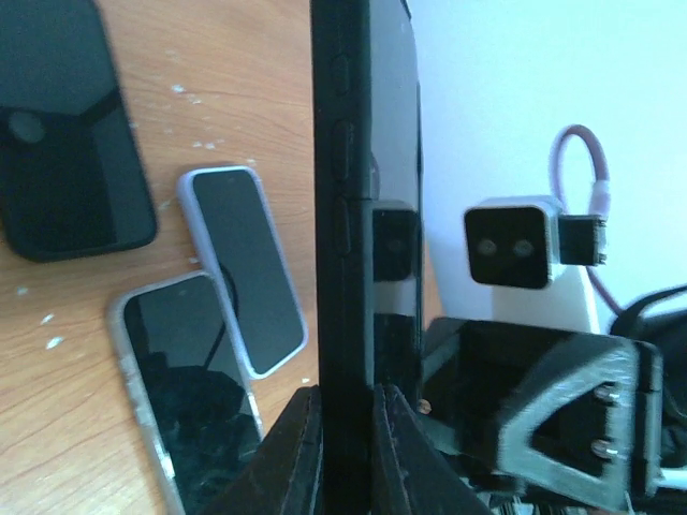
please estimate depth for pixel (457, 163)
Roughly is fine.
0.72m
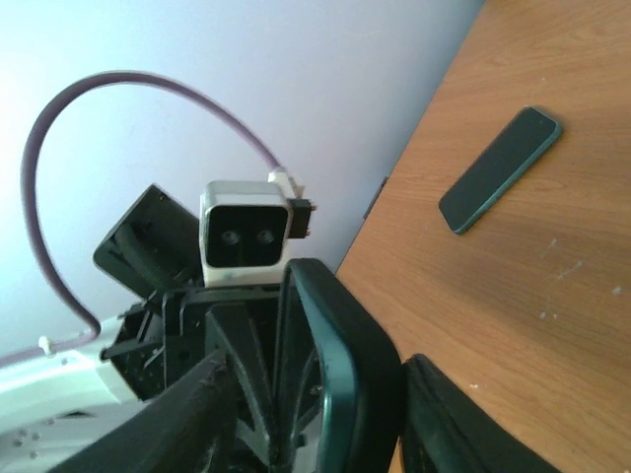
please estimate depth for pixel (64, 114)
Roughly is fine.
0.56m
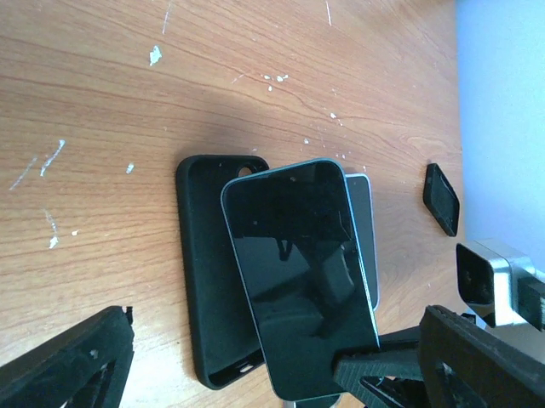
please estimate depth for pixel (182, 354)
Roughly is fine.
0.21m
